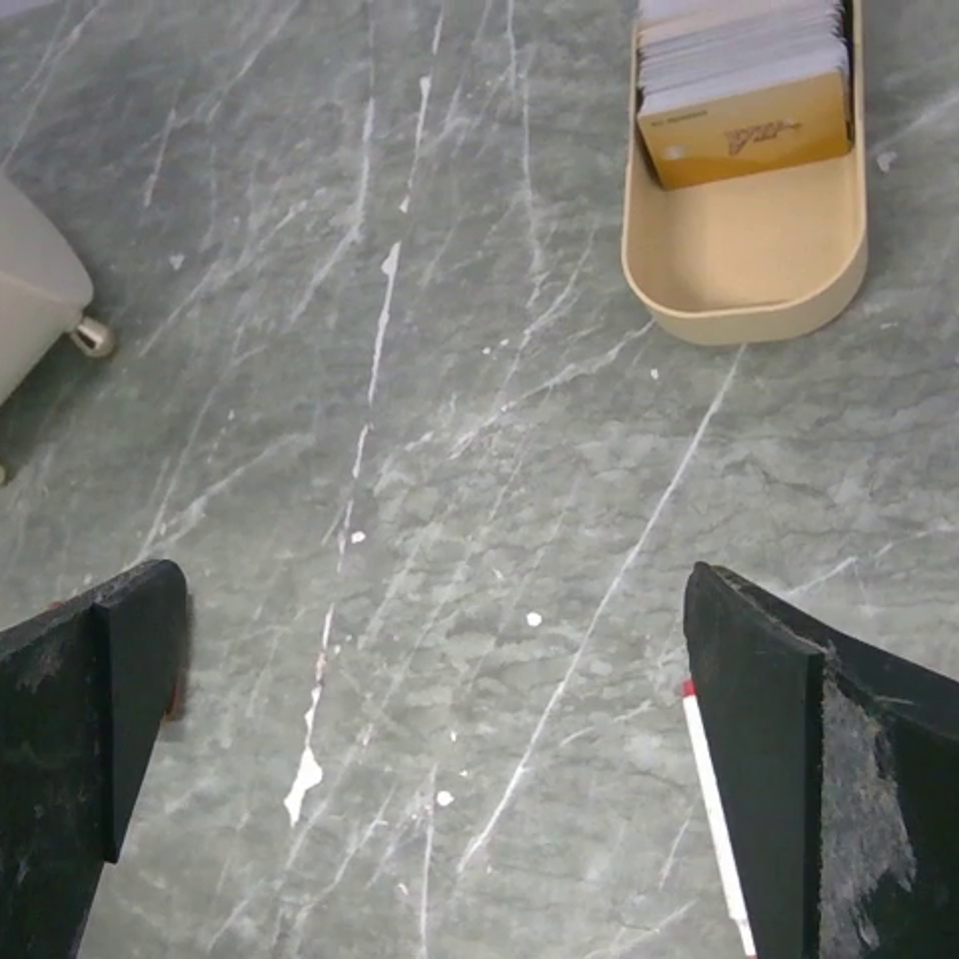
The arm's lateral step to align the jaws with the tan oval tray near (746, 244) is 14cm to the right.
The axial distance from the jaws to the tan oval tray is 27cm.
